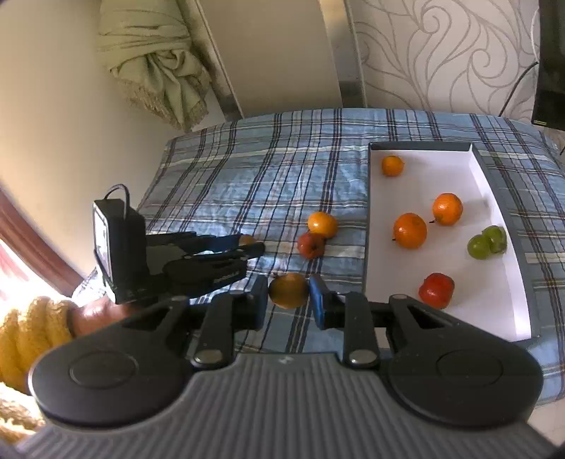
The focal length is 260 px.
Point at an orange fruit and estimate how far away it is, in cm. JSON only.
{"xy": [289, 290], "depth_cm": 13.6}
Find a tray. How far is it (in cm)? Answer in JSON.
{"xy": [494, 198], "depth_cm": 25.7}
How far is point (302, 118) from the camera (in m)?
0.53
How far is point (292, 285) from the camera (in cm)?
13.7
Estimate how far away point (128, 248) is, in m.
0.18
